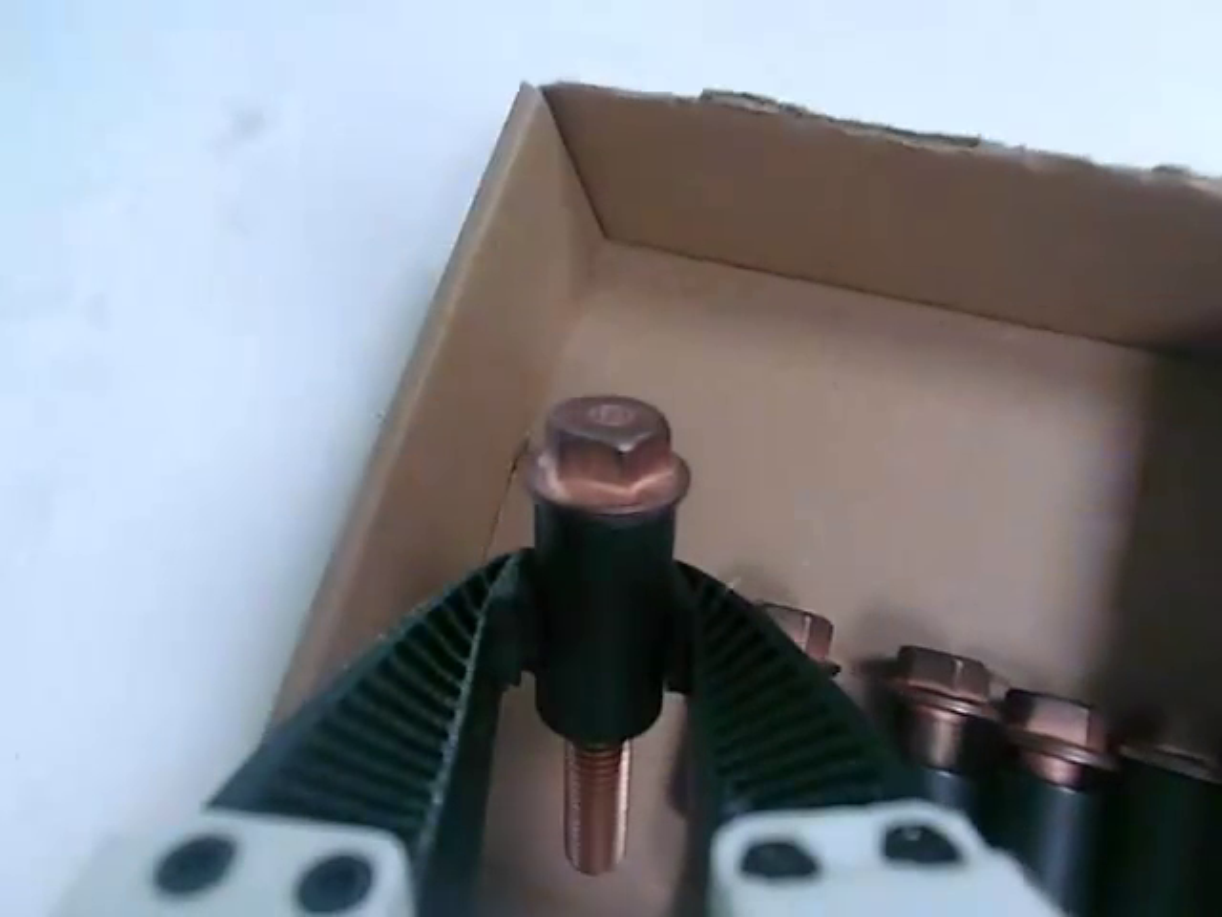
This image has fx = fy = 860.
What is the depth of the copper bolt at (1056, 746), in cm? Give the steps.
Real span: about 1.4 cm
Endpoints: (1050, 780), (1066, 700)
Span in the image = sqrt((1066 - 1050)^2 + (780 - 700)^2) = 82 px
Distance from the camera = focal length * real span / span in the image = 860 * 1.4 / 82 = 14.7 cm
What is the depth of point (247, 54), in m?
0.250
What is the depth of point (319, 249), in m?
0.223
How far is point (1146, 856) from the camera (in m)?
0.137
